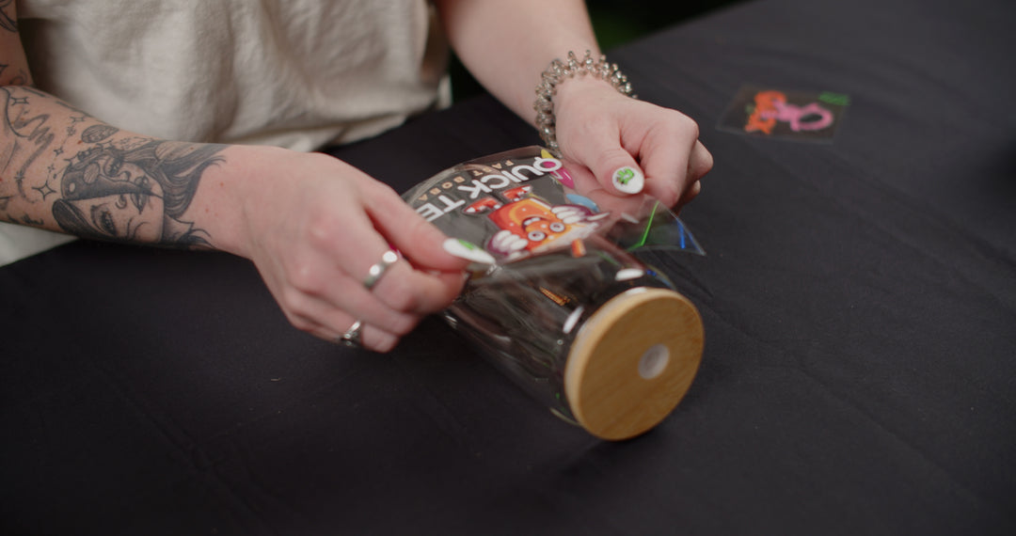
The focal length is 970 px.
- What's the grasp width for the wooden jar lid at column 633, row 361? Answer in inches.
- My estimate is 2.6 inches.
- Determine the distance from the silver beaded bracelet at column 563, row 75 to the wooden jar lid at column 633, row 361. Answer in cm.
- 20.5 centimetres or so.
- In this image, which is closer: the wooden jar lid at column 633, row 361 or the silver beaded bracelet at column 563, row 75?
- The wooden jar lid is the nearer one.
